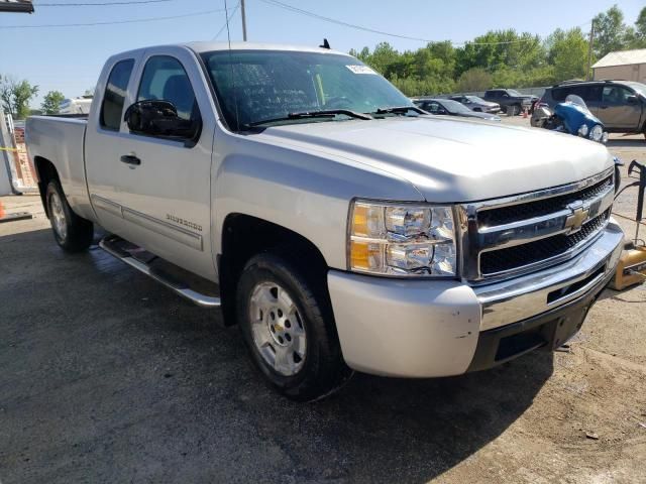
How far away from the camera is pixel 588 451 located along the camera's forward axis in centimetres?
248

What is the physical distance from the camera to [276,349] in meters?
2.90

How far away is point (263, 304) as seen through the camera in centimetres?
290

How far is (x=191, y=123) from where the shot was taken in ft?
10.6

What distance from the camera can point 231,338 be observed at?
3777 mm

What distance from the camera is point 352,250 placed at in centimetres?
225

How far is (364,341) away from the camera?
2.28 metres

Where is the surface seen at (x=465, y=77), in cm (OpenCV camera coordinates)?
(1901, -2197, 7100)

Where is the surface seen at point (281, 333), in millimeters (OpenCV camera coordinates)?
(-223, 487, 2844)

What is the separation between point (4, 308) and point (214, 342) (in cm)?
212

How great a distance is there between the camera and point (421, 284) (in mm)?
2158

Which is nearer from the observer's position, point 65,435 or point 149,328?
point 65,435

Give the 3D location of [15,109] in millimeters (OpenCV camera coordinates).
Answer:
(-43258, -18681, 75062)

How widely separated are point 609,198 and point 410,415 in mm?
1716

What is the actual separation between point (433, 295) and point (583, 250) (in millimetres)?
1073

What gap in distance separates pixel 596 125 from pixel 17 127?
1509cm

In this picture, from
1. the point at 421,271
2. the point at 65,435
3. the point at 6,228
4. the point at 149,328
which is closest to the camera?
the point at 421,271

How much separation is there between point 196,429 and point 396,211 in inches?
60.8

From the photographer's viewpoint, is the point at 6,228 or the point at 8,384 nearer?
the point at 8,384

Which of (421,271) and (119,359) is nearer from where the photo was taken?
(421,271)

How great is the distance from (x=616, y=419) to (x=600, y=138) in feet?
12.5

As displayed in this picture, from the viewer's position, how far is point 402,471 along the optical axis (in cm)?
238

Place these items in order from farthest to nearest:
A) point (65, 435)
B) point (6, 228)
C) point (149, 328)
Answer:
1. point (6, 228)
2. point (149, 328)
3. point (65, 435)
